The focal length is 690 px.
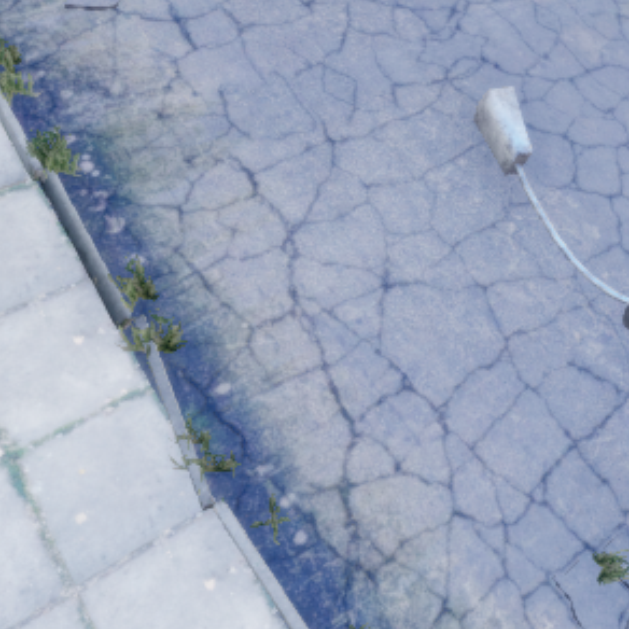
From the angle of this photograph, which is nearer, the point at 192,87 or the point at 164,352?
the point at 164,352

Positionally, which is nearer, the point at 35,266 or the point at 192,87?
the point at 35,266

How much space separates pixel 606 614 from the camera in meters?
5.03

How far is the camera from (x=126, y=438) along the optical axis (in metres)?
5.14

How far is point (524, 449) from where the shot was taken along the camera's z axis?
554 cm

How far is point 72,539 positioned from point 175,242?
2.35 meters

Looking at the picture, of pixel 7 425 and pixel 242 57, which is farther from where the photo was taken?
pixel 242 57

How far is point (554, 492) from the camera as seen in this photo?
5.42 meters

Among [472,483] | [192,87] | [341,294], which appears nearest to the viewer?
[472,483]

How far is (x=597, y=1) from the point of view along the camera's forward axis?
27.3 feet

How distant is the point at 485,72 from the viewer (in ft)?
24.2

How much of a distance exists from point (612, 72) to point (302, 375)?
548 cm

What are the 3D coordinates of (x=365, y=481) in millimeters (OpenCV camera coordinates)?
(409, 1243, 5245)

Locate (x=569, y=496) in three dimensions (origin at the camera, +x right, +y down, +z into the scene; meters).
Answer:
(2.08, 1.47, 5.42)

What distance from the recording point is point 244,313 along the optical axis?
5689mm

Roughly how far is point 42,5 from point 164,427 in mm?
4271

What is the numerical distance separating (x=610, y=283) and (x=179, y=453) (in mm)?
4231

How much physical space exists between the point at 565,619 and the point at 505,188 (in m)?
3.91

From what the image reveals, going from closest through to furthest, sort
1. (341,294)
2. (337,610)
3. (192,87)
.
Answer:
1. (337,610)
2. (341,294)
3. (192,87)

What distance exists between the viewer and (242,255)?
5.91m

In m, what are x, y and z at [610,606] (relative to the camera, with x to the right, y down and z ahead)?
(2.25, 2.20, 5.06)

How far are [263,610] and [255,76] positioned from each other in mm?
4754

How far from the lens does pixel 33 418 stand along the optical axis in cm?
511
